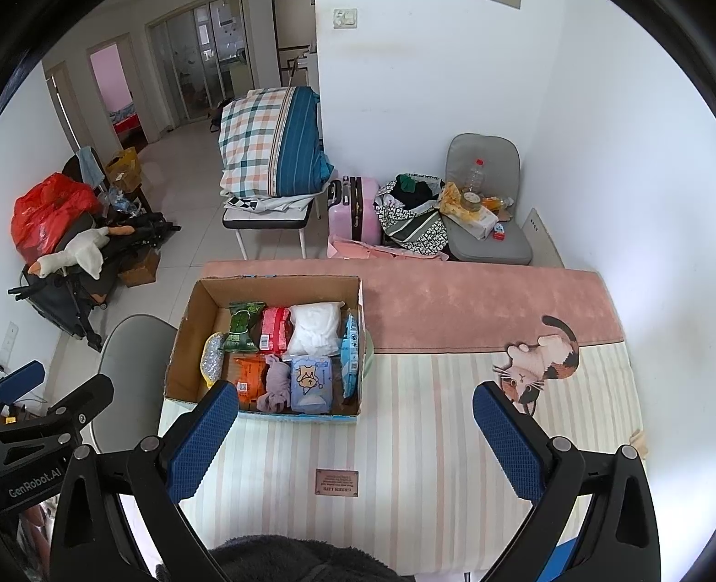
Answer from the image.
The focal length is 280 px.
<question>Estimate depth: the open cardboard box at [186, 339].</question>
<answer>about 455 mm</answer>
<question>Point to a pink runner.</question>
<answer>[472, 302]</answer>
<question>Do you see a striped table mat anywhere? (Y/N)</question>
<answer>Y</answer>
